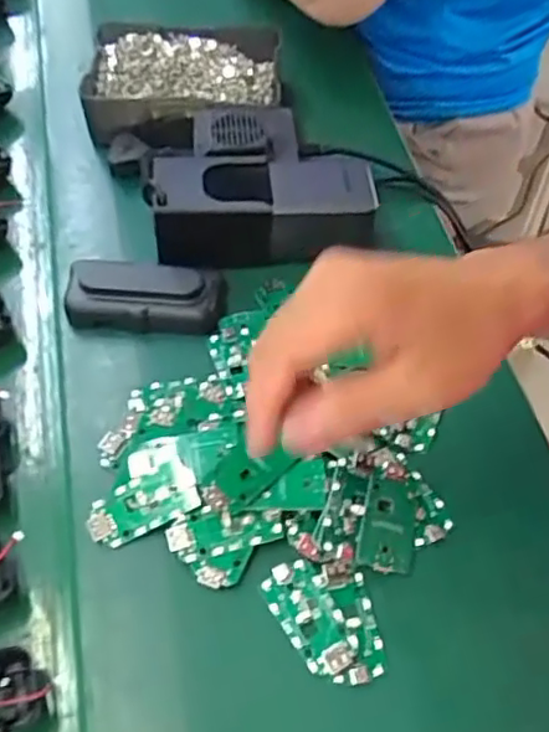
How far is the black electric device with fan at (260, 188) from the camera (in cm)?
53.2
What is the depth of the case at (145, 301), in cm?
49.2
